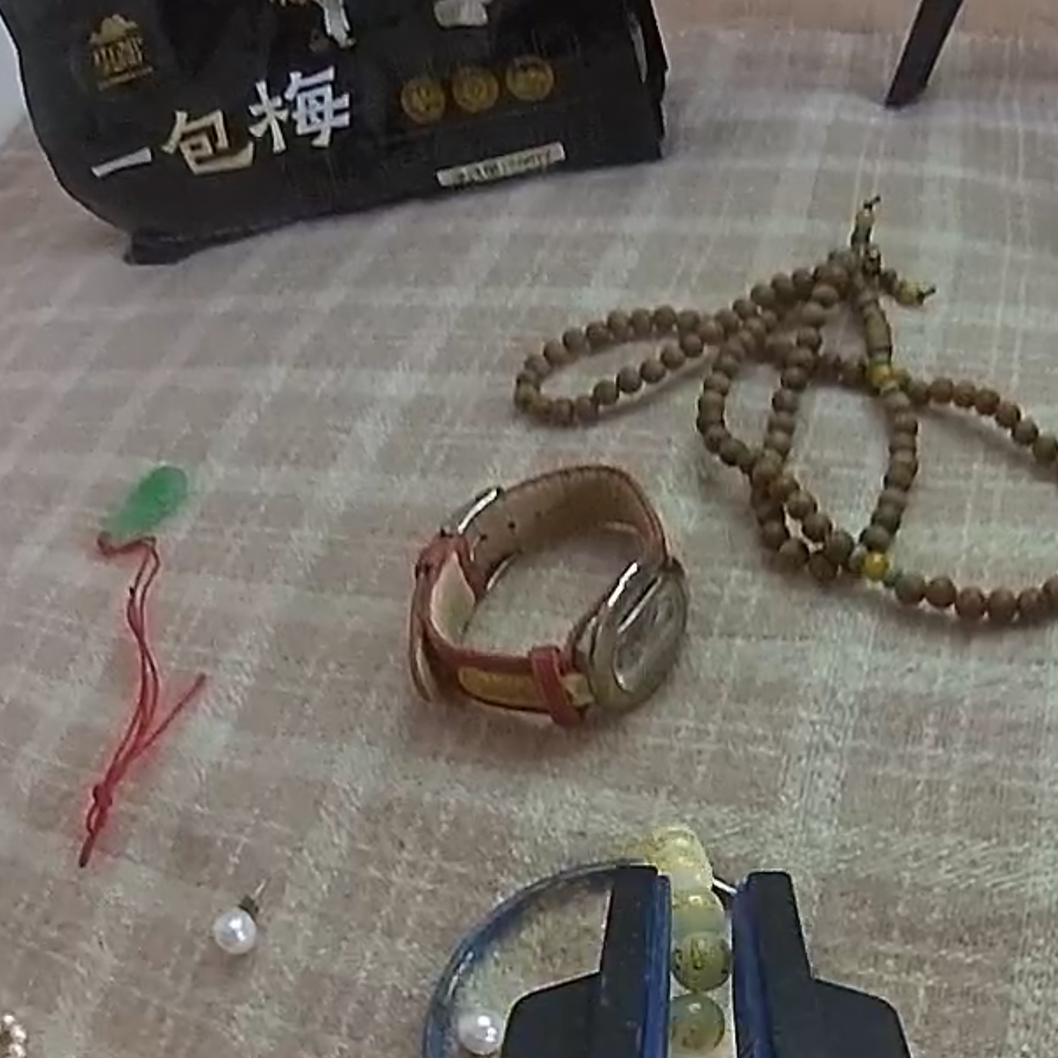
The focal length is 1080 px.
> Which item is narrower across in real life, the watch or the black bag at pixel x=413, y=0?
watch
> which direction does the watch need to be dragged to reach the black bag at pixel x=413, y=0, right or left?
left
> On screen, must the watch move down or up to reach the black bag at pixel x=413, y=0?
up
